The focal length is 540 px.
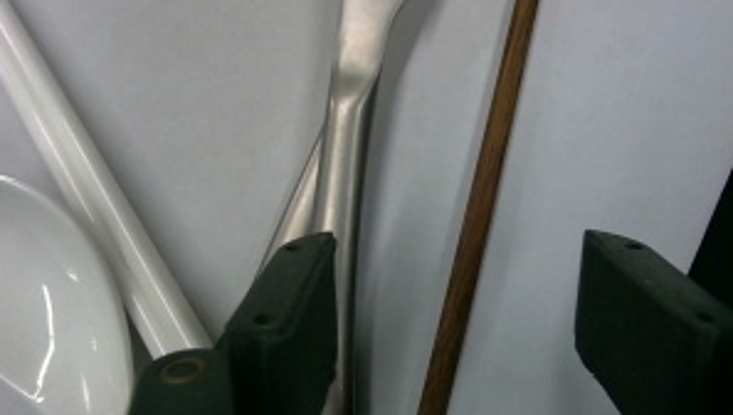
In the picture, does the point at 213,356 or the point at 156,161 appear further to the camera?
the point at 156,161

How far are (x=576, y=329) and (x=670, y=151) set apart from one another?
6.4 centimetres

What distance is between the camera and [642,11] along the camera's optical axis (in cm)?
13.6

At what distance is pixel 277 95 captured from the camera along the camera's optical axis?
0.142 meters

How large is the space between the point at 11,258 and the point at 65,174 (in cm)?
2.4

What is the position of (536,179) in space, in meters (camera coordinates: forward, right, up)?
(0.135, 0.044, 0.007)

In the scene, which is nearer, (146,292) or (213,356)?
(213,356)

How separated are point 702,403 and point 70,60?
0.158 metres

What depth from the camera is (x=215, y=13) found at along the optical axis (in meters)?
0.145

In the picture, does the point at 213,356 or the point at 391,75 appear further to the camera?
the point at 391,75

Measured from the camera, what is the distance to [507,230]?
5.29 inches

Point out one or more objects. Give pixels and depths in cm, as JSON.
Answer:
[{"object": "brown chopstick", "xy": [472, 235], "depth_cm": 13.5}]

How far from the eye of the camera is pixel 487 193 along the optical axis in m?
0.135

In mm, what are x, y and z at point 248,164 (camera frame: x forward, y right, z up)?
(141, -30, 11)

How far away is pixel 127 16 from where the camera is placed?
147mm

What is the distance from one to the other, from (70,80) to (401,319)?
4.13 inches

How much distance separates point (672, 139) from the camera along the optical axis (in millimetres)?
133

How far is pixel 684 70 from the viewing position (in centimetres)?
13.4
